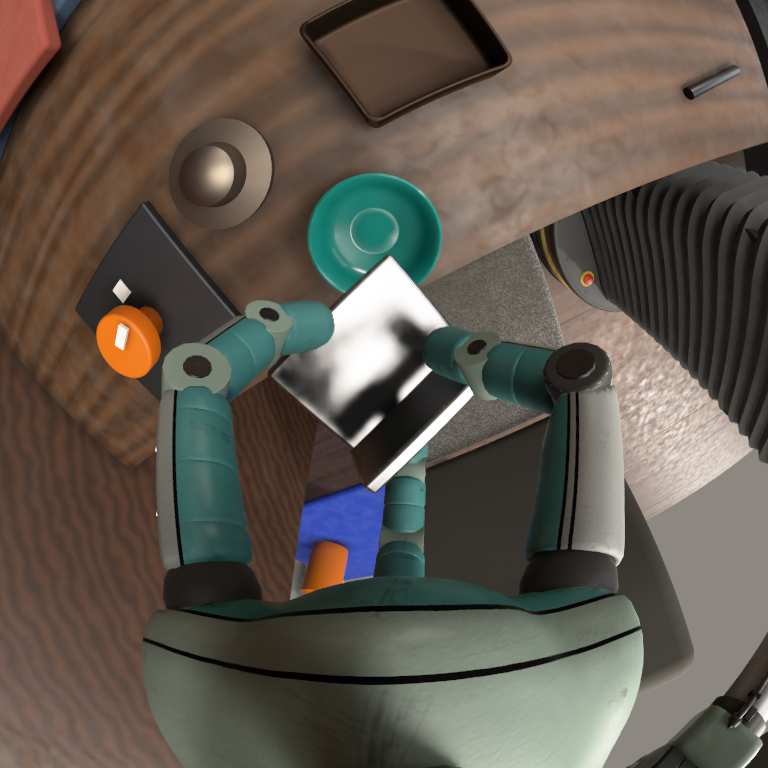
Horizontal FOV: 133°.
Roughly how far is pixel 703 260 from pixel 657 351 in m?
1.224

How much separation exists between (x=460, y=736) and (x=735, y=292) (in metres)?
0.605

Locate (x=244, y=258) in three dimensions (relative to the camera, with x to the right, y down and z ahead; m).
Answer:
(-0.140, -0.126, 0.297)

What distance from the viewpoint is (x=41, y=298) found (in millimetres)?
291

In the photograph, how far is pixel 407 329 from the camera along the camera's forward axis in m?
0.140

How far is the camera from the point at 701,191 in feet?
0.998

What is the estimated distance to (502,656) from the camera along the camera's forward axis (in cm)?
2.1

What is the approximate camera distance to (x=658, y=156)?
0.210 m

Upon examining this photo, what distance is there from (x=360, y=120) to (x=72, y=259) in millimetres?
386

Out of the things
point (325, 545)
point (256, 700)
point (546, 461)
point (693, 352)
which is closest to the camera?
point (256, 700)

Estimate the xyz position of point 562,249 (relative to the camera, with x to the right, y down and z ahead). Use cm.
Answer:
(47.7, -35.9, 74.7)

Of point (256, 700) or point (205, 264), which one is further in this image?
point (205, 264)

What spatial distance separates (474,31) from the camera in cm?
15.4

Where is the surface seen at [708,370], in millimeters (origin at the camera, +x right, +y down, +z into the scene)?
(639, -27, 429)

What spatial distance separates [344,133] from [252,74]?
109 mm

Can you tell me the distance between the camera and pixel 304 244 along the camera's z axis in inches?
11.51

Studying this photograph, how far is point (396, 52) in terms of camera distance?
0.177m

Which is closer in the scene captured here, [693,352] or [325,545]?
[693,352]

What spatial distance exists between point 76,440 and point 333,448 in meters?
1.203

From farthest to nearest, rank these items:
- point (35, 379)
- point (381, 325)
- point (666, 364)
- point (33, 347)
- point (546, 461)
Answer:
point (666, 364) → point (35, 379) → point (33, 347) → point (381, 325) → point (546, 461)

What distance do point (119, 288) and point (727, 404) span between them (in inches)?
38.67

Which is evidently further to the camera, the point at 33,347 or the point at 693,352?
the point at 693,352

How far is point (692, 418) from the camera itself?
5.064 ft
